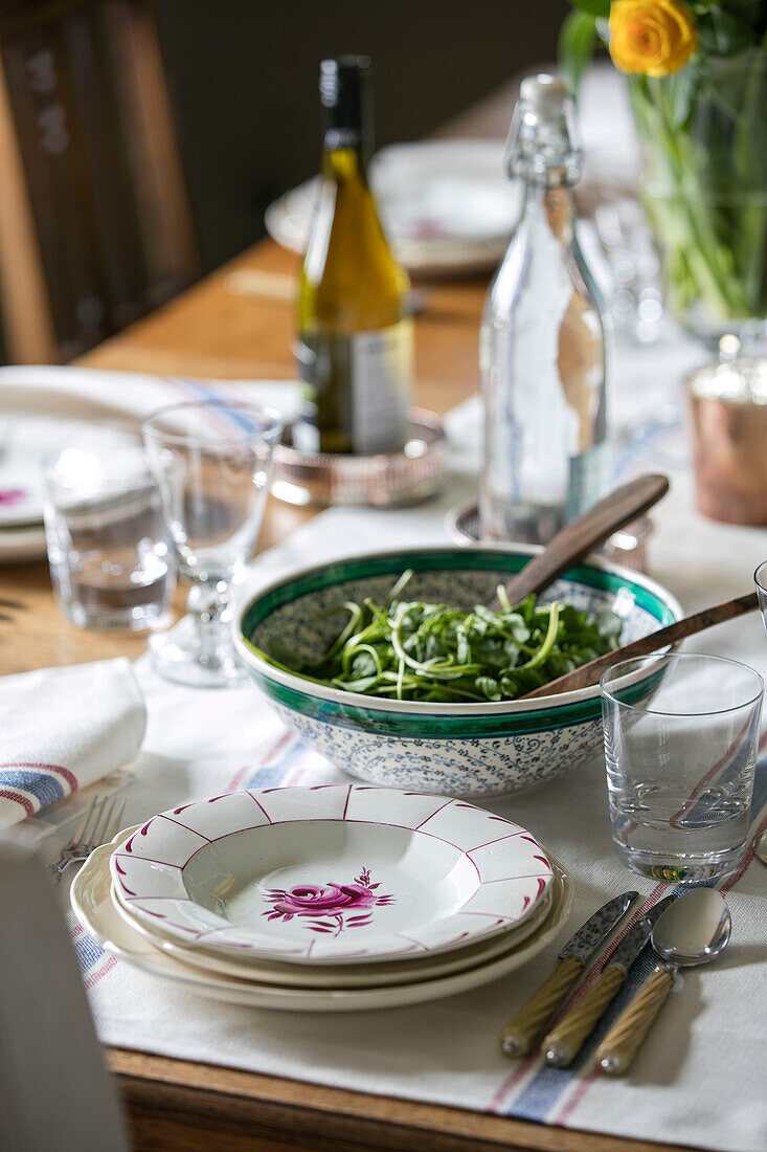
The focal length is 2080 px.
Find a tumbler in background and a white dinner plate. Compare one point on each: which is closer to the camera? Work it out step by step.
Tumbler in background: pixel (681, 761), depth ≈ 109.9 cm
White dinner plate: pixel (275, 997), depth ≈ 98.2 cm
Compare the depths: 98.2 < 109.9
Closer: white dinner plate
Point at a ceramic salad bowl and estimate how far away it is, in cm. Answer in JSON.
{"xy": [437, 728], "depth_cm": 111.6}
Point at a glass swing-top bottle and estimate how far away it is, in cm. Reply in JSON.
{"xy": [542, 341], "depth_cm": 145.8}
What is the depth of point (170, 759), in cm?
125.0
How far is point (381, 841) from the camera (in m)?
1.09
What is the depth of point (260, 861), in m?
1.08
